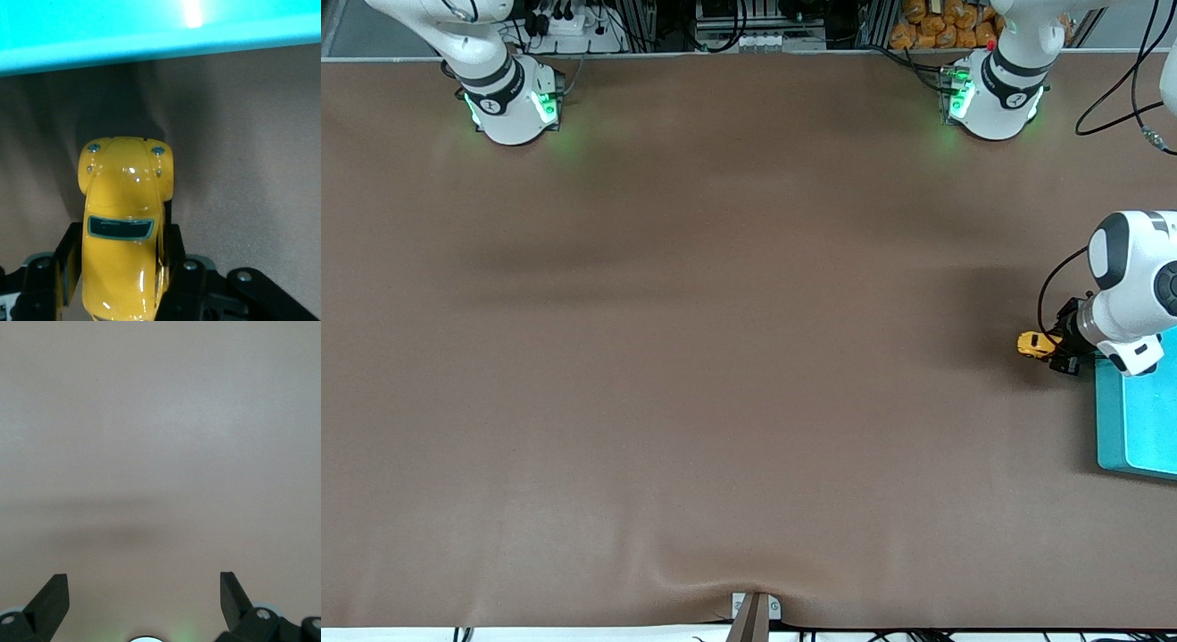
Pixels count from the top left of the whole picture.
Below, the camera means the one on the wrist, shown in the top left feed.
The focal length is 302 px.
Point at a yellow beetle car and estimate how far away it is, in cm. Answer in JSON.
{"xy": [122, 232], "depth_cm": 13.5}
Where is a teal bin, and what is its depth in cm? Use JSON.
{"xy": [148, 45], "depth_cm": 9.3}
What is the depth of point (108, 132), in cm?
16.5
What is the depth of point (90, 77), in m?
0.161
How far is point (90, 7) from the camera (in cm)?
15.5
